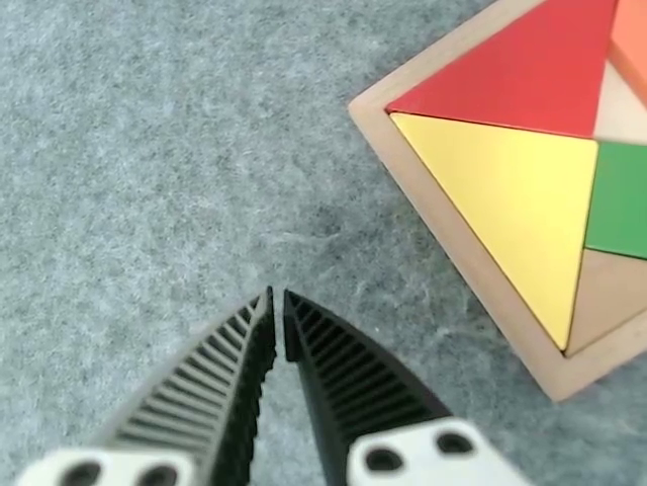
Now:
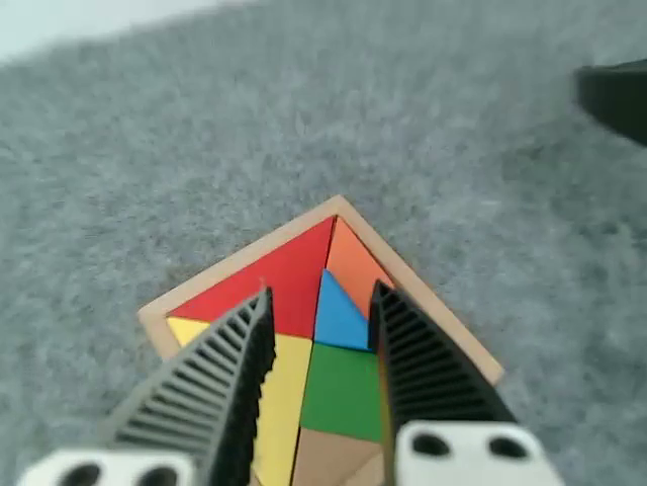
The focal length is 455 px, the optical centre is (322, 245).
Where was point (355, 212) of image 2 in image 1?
out of view
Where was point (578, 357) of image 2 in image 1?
out of view
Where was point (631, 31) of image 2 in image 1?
out of view
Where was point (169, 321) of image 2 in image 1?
[387, 122]
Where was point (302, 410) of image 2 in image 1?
[585, 231]
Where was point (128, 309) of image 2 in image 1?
[330, 110]
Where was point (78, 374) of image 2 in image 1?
[285, 188]
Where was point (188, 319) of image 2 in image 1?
[412, 118]
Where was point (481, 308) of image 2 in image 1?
out of view
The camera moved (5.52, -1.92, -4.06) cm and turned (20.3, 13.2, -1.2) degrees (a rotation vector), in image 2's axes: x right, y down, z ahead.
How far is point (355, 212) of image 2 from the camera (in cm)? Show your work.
In image 1: out of view, so can't triangulate
Depth: about 24.5 cm
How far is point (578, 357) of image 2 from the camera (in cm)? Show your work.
In image 1: out of view, so can't triangulate
Depth: about 21.2 cm
